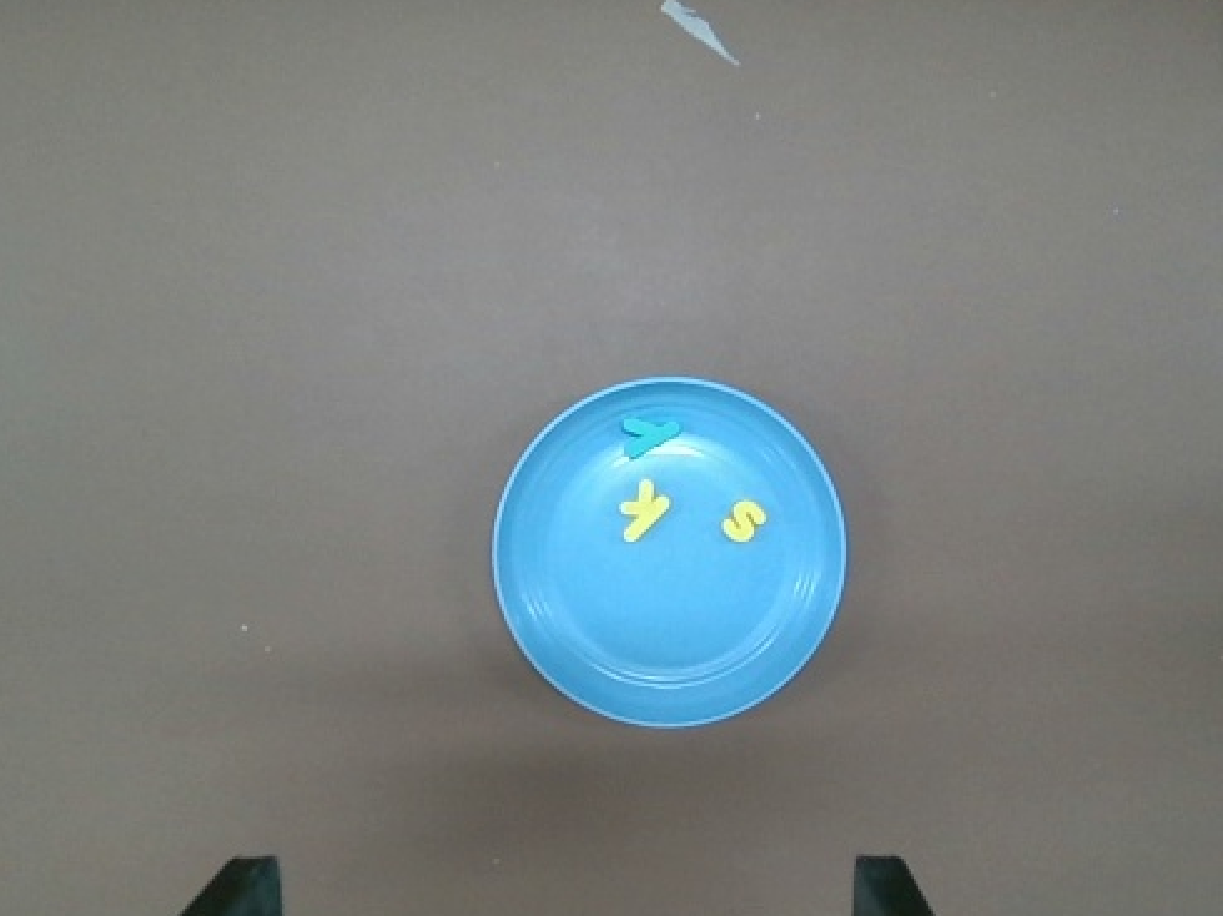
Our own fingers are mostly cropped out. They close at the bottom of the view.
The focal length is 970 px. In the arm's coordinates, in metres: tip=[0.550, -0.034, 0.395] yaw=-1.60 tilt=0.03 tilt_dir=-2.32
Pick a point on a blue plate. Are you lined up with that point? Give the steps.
Blue plate: at (677, 615)
Going straight down, the gripper lands at: (598, 547)
Gap right in the picture: about 0.045 m
Gap up in the picture: about -0.041 m
Picture right, in the arm's axes = (cos(yaw), sin(yaw)) = (cos(-1.60), sin(-1.60)) = (-0.029, -1.000)
Picture up, in the arm's axes = (-sin(yaw), cos(yaw)) = (1.000, -0.029)
Move = gap right * picture right + gap up * picture up = 0.045 * (-0.029, -1.000) + (-0.041) * (1.000, -0.029) = (-0.042, -0.044) m
Target = tip + move = (0.550, -0.034) + (-0.042, -0.044) = (0.508, -0.078) m
Distance to move = sqrt((-0.042)^2 + (-0.044)^2) = 0.061 m
Lined up (within 0.02 m)? 0.061 >= 0.02, so no
